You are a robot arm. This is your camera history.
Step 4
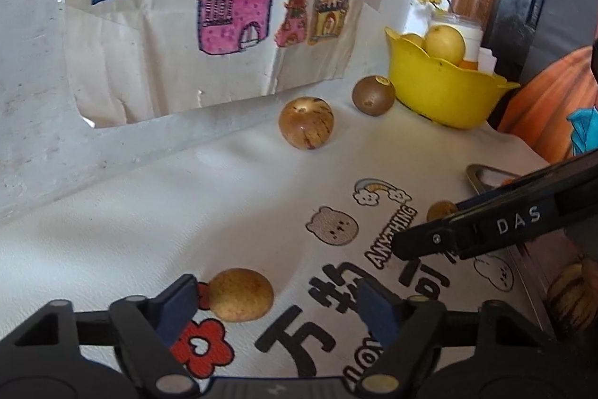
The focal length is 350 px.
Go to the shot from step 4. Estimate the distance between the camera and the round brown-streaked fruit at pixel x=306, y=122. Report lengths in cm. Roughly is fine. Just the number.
29
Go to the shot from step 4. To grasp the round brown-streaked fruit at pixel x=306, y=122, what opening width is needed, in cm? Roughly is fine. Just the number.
5
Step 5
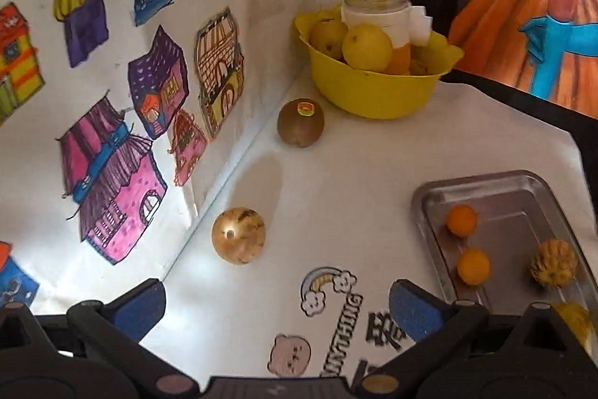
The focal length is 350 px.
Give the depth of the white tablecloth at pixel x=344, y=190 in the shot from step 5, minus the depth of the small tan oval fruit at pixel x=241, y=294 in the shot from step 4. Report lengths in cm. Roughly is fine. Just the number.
23
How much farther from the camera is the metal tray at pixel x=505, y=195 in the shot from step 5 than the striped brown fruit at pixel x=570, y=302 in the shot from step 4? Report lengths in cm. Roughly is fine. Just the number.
19
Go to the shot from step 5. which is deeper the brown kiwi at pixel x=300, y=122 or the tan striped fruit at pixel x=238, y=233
brown kiwi
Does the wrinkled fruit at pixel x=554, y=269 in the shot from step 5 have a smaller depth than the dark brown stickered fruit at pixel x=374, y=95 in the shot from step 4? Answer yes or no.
Yes
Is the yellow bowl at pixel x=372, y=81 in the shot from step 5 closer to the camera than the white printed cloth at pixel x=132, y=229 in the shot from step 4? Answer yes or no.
No
